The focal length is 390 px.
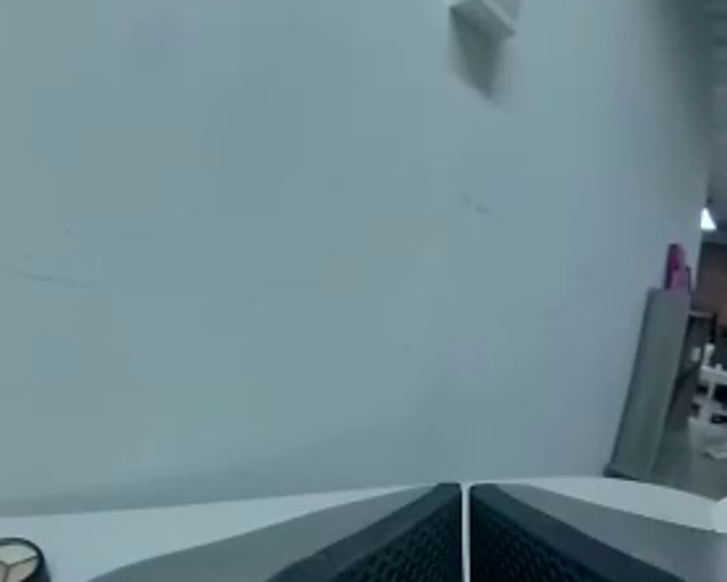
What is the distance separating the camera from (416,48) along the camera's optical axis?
1.299ft

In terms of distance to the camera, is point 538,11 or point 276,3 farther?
point 538,11

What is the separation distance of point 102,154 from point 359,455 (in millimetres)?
383

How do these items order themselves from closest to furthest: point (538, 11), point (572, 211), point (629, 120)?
point (538, 11), point (572, 211), point (629, 120)

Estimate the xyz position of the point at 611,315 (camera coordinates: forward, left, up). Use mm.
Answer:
(856, -618, -63)

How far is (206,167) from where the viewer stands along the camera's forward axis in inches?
12.10

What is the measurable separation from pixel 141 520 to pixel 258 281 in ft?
0.72

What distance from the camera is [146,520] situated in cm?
28.1

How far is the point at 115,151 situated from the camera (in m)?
0.27

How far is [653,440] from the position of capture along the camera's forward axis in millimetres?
976

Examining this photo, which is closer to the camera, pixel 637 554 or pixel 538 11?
pixel 637 554

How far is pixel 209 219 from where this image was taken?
12.43 inches

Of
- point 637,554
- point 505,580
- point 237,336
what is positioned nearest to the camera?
point 637,554

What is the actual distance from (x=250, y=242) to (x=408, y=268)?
18.2 centimetres

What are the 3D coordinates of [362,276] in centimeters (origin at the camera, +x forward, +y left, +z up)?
(40.9, 0.2, 1.5)

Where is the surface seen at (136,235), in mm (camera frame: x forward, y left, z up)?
(287, 171, 41)

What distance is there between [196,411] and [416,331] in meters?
0.25

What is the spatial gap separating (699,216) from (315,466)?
2.11 m

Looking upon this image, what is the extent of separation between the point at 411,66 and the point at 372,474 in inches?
18.72

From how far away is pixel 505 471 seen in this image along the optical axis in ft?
2.13

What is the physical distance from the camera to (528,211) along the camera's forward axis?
0.56 meters

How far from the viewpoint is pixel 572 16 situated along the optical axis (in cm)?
56.4

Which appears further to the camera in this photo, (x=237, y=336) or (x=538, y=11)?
(x=538, y=11)
